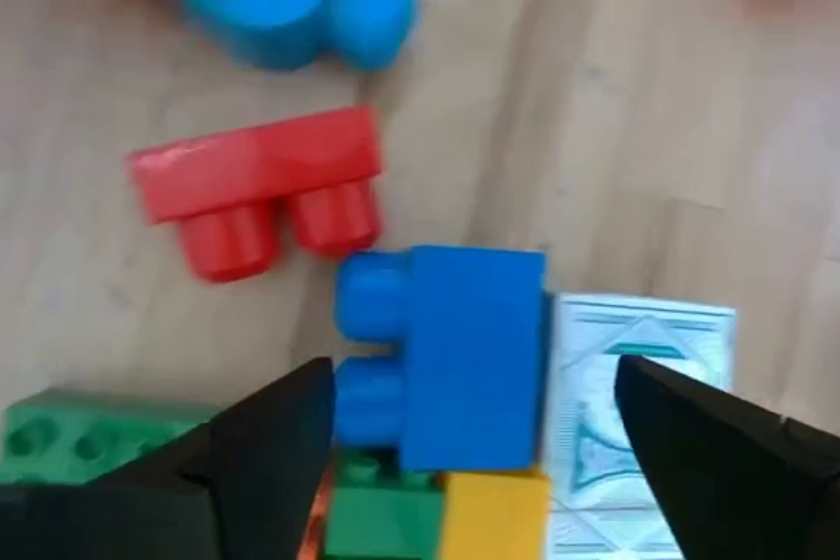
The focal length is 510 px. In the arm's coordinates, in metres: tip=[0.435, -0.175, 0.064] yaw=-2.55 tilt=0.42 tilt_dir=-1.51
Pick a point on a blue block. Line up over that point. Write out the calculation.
Blue block: pixel (445, 358)
Going straight down, the gripper lands at: (430, 351)
Error right in the picture ~ 0.005 m
Error up in the picture ~ -0.002 m
Picture right, in the arm's axes = (cos(yaw), sin(yaw)) = (cos(-2.55), sin(-2.55)) = (-0.830, -0.558)
Picture up, in the arm's axes = (-sin(yaw), cos(yaw)) = (0.558, -0.830)
Move = error right * picture right + error up * picture up = 0.005 * (-0.830, -0.558) + (-0.002) * (0.558, -0.830) = (-0.005, -0.001) m
Target = tip + move = (0.435, -0.175) + (-0.005, -0.001) = (0.430, -0.176) m
Length of the move = sqrt((-0.005)**2 + (-0.001)**2) = 0.005 m
Lined up to begin with (within 0.02 m)? 0.005 < 0.02, so yes
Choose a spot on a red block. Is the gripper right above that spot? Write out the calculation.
Red block: pixel (260, 184)
Going straight down, the gripper lands at: (430, 351)
Error right in the picture ~ -0.048 m
Error up in the picture ~ 0.048 m
Picture right, in the arm's axes = (cos(yaw), sin(yaw)) = (cos(-2.55), sin(-2.55)) = (-0.830, -0.558)
Picture up, in the arm's axes = (-sin(yaw), cos(yaw)) = (0.558, -0.830)
Move = error right * picture right + error up * picture up = -0.048 * (-0.830, -0.558) + 0.048 * (0.558, -0.830) = (0.067, -0.013) m
Target = tip + move = (0.435, -0.175) + (0.067, -0.013) = (0.502, -0.188) m
Length of the move = sqrt(0.067**2 + (-0.013)**2) = 0.068 m
Lined up (within 0.02 m)? 0.068 >= 0.02, so no
